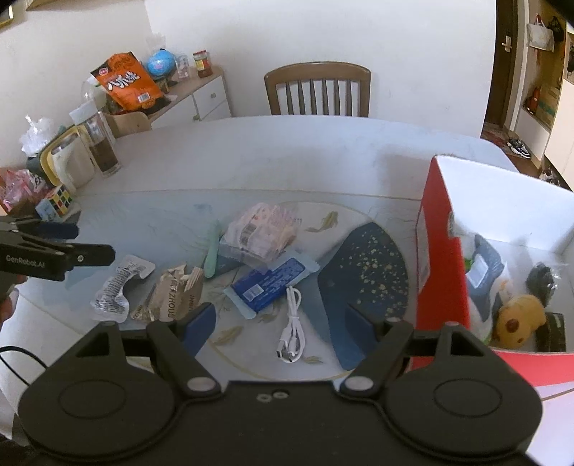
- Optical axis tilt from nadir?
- approx. 44 deg
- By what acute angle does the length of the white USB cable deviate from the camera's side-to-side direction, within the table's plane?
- approx. 79 deg
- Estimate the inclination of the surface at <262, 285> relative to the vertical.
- approx. 89 deg
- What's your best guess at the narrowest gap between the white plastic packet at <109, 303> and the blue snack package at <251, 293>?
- approx. 12.3 centimeters
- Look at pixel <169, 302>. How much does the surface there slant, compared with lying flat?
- approx. 14 deg
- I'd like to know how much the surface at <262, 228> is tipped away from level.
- approx. 8 deg
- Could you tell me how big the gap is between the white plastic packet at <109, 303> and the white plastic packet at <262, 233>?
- approx. 10.3 centimeters
